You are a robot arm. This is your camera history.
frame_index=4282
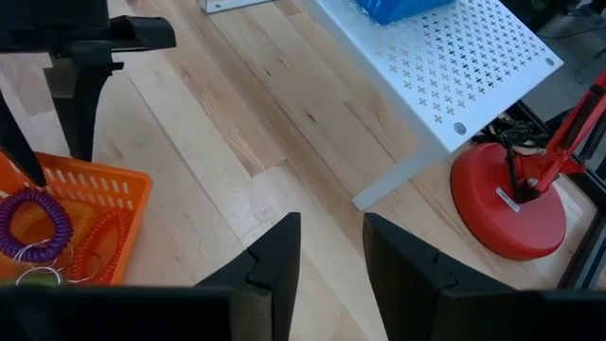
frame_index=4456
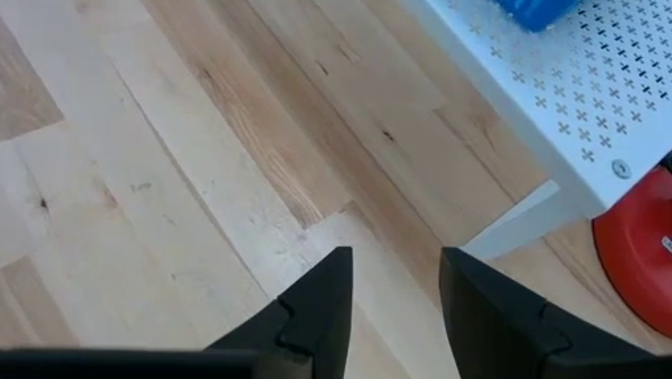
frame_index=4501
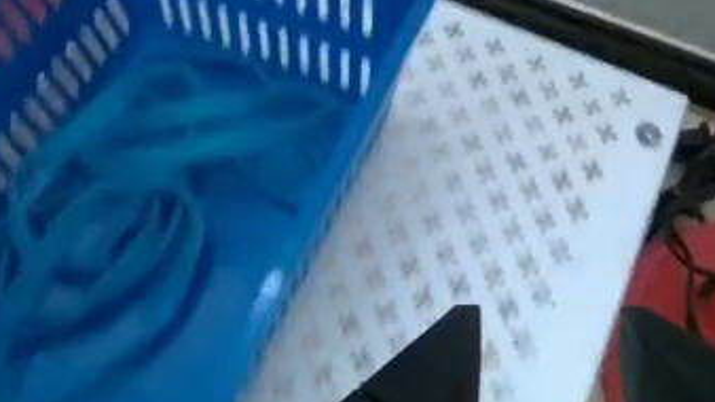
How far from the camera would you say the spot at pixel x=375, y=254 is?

about 21.1 centimetres

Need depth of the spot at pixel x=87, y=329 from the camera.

about 20.5 centimetres

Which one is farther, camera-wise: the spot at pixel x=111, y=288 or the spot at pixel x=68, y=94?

the spot at pixel x=68, y=94

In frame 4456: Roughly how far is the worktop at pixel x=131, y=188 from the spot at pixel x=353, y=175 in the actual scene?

about 14.8 centimetres

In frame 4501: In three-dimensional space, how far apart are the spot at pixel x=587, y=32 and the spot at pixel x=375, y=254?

about 26.5 centimetres

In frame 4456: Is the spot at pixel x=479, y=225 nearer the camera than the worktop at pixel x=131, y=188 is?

no

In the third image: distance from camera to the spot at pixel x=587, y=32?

about 40.6 centimetres

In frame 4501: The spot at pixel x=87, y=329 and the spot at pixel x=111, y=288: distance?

about 1.2 centimetres

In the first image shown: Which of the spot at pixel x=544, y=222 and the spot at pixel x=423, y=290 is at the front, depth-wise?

the spot at pixel x=423, y=290

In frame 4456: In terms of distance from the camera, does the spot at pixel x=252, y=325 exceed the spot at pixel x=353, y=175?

no

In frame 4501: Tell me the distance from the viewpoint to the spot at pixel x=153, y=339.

about 20.1 centimetres

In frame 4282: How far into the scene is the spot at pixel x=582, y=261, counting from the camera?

about 37.5 centimetres

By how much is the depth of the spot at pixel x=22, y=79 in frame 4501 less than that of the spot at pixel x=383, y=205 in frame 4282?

10.5 centimetres

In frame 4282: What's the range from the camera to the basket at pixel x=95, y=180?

about 21.7 centimetres

